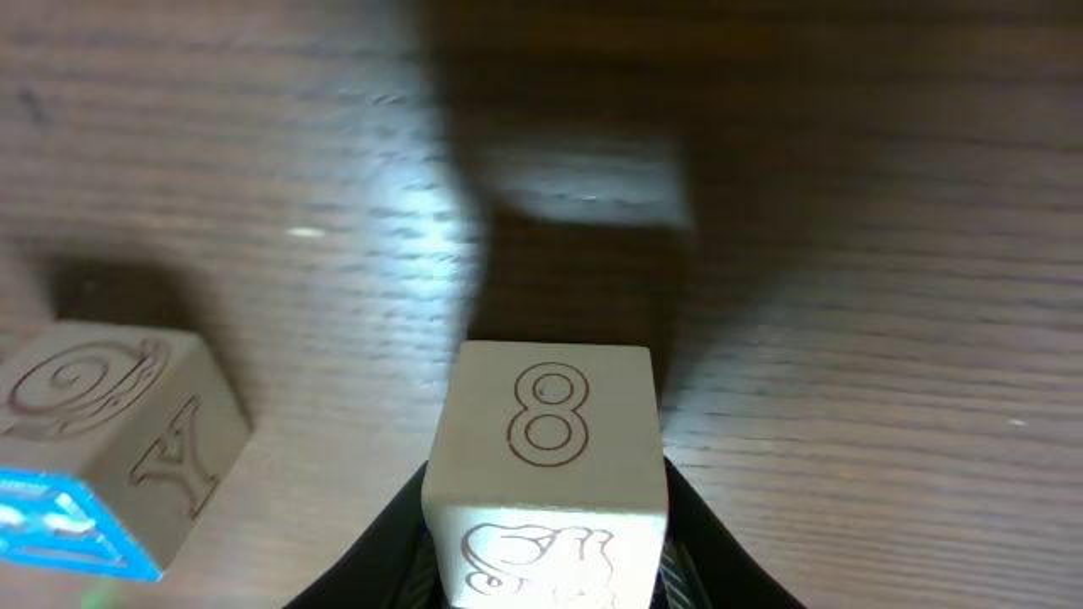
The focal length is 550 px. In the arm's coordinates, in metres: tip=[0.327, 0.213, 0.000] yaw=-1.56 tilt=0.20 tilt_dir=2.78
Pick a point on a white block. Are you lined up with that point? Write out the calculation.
White block: at (544, 489)
Where the gripper would land: (540, 446)
Gap right in the image ≈ 0.002 m
Gap up in the image ≈ 0.024 m, ignoring height (the point only appears below the landing spot because of the viewpoint)
Image right, in the arm's axes = (cos(yaw), sin(yaw)) = (cos(-1.56), sin(-1.56)) = (0.011, -1.000)
Image up, in the arm's axes = (-sin(yaw), cos(yaw)) = (1.000, 0.011)
Move = gap right × image right + gap up × image up = 0.002 × (0.011, -1.000) + 0.024 × (1.000, 0.011) = (0.024, -0.002) m
New position = tip + move = (0.327, 0.213) + (0.024, -0.002) = (0.351, 0.211) m
Length of the move = √(0.024² + (-0.002)²) = 0.024 m
Lined up (within 0.02 m)? 0.024 ≥ 0.02, so no
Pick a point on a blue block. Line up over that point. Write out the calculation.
Blue block: at (61, 532)
Where the gripper would land: (540, 446)
Gap right in the image ≈ -0.071 m
Gap up in the image ≈ 0.007 m, ignoring height (the point only appears below the landing spot because of the viewpoint)
Image right, in the arm's axes = (cos(yaw), sin(yaw)) = (cos(-1.56), sin(-1.56)) = (0.011, -1.000)
Image up, in the arm's axes = (-sin(yaw), cos(yaw)) = (1.000, 0.011)
Move = gap right × image right + gap up × image up = -0.071 × (0.011, -1.000) + 0.007 × (1.000, 0.011) = (0.006, 0.071) m
New position = tip + move = (0.327, 0.213) + (0.006, 0.071) = (0.333, 0.284) m
Length of the move = √(0.006² + 0.071²) = 0.071 m
Lined up already (within 0.02 m)? 0.071 ≥ 0.02, so no
